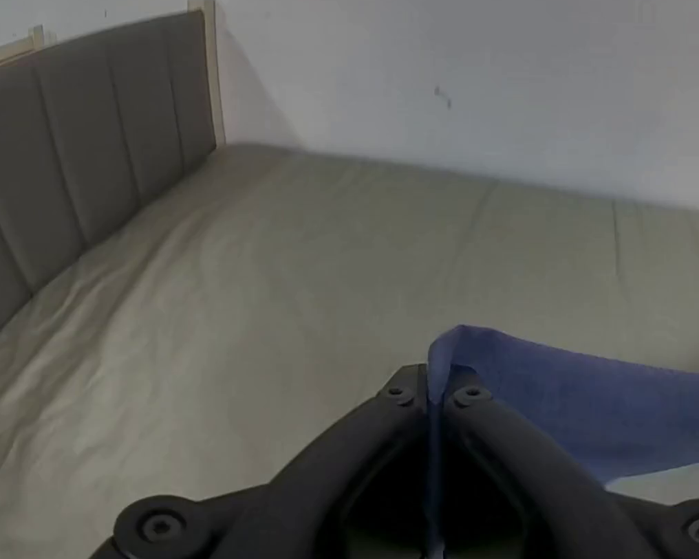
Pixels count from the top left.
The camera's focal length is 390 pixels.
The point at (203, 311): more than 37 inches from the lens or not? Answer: nope
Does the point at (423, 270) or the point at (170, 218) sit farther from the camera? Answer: the point at (170, 218)
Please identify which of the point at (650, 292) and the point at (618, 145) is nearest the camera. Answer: the point at (650, 292)
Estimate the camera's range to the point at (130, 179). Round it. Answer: 31 inches
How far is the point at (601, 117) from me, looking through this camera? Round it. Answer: 27 inches
